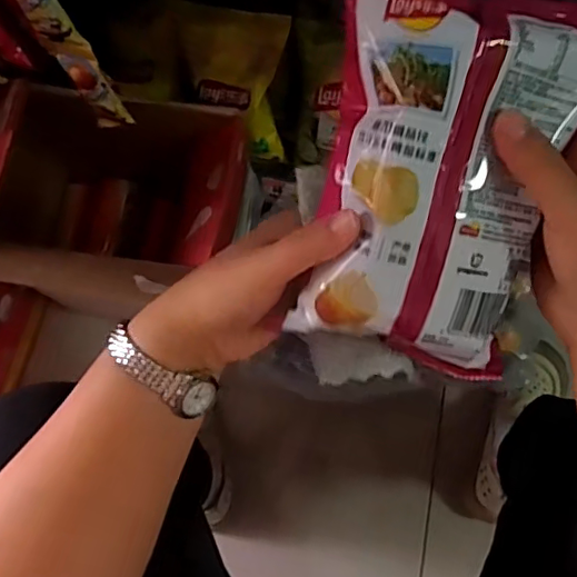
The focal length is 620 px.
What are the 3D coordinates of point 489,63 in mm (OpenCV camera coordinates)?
(89, -98, 271)

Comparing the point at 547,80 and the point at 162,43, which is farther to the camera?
the point at 162,43

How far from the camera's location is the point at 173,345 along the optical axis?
0.329m

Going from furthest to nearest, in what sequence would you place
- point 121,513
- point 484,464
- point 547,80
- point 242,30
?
point 484,464 > point 242,30 > point 121,513 > point 547,80

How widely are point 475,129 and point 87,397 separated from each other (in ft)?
0.788

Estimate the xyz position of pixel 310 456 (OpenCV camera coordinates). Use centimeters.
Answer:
(5.9, 41.4, 149.0)

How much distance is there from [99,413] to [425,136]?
0.217 metres

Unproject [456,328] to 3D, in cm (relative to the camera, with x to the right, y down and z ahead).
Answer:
(8.6, 2.1, 30.7)

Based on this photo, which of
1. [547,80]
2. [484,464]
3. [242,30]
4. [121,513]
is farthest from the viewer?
[484,464]

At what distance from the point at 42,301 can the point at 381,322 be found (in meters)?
0.698

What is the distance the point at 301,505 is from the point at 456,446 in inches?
28.24

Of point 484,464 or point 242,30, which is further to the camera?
point 484,464

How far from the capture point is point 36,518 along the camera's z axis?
1.046ft

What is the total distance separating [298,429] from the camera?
1.496m

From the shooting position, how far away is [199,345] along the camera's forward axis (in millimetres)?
334

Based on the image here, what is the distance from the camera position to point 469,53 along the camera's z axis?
267 millimetres

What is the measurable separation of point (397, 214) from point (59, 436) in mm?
213

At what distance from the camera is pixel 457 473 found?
86.1 centimetres

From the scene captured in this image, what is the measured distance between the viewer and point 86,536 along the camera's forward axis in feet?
1.054

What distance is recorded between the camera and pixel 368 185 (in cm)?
28.8

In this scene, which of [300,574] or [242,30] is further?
[300,574]

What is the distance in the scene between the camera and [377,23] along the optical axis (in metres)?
0.271

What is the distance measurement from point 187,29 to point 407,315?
564mm
